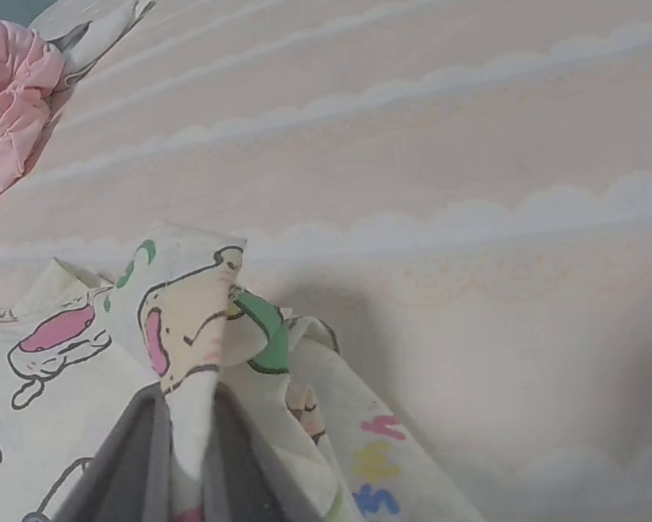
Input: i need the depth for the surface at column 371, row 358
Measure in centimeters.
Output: 13.2 centimeters
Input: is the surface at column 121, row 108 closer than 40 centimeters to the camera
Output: yes
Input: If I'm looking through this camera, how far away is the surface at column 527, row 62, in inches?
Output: 6.6 inches
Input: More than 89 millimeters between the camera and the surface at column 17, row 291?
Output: yes
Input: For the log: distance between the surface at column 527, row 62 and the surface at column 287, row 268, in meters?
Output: 0.134 meters
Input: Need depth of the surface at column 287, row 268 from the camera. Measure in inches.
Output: 6.2 inches
